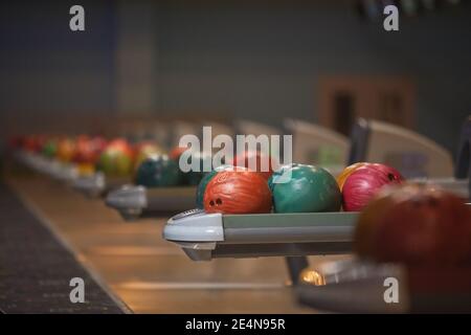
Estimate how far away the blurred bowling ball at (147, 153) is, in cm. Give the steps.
Endpoints: (133, 166), (162, 149)
Real span: about 21.0 cm
Apparent span = sqrt((162 - 133)^2 + (166 - 149)^2) = 34 px
Focal length: about 1510 px
Distance from the camera = focal length * real span / apparent span = 1510 * 21.0 / 34 = 932.6 cm
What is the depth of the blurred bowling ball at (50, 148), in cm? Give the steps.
Endpoints: (50, 138), (50, 157)
Real span: about 17.1 cm
Apparent span = 157 - 138 = 19 px
Distance from the camera = focal length * real span / apparent span = 1510 * 17.1 / 19 = 1359.0 cm
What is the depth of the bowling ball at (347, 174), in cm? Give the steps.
Endpoints: (367, 162), (340, 190)
Real span: about 12.7 cm
Apparent span = sqrt((367 - 340)^2 + (190 - 162)^2) = 39 px
Distance from the camera = focal length * real span / apparent span = 1510 * 12.7 / 39 = 491.7 cm
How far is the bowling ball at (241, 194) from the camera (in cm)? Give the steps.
Endpoints: (203, 195), (271, 195)
Real span: about 21.0 cm
Apparent span = 271 - 203 = 68 px
Distance from the camera = focal length * real span / apparent span = 1510 * 21.0 / 68 = 466.3 cm
